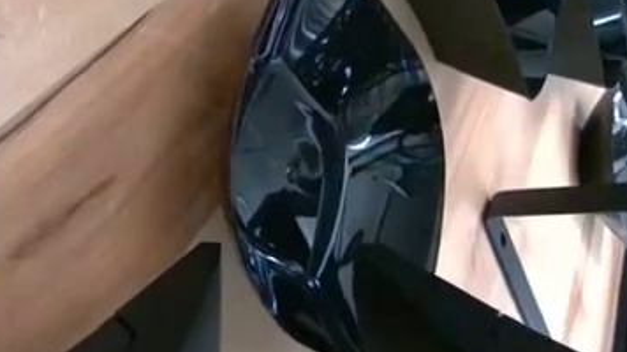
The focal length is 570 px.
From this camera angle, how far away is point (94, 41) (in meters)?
0.098

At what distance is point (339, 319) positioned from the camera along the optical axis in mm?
114

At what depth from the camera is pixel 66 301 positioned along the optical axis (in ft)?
0.299

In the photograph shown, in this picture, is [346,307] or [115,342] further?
[346,307]

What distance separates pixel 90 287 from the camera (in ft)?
0.312

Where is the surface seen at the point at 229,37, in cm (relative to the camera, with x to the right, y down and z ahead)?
(-1.9, -3.1, 12.7)

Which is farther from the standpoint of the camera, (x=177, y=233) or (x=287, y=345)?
(x=287, y=345)

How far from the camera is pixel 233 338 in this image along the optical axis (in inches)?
4.81

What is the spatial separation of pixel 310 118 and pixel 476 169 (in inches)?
5.33

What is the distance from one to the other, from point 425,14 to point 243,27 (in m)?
0.099

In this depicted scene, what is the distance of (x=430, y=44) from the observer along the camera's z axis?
0.218 m

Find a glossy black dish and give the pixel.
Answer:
(346,192)

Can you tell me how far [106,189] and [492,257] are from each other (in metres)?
0.185

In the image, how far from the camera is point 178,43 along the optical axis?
11.5cm

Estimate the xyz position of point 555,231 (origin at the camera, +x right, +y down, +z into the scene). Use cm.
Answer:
(12.6, 2.9, 32.1)

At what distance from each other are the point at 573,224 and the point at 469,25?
7.52 inches

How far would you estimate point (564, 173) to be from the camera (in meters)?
0.341

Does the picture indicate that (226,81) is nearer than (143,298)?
No
